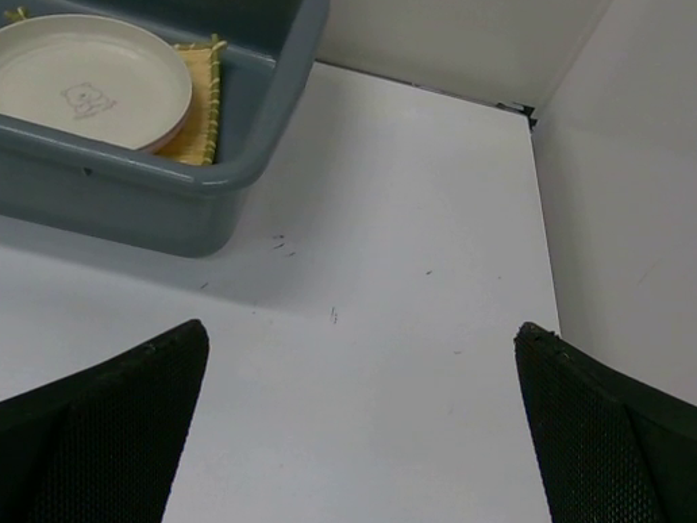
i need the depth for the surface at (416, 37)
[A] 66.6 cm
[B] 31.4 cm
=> [A] 66.6 cm
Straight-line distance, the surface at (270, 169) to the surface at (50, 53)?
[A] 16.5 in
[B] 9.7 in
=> [B] 9.7 in
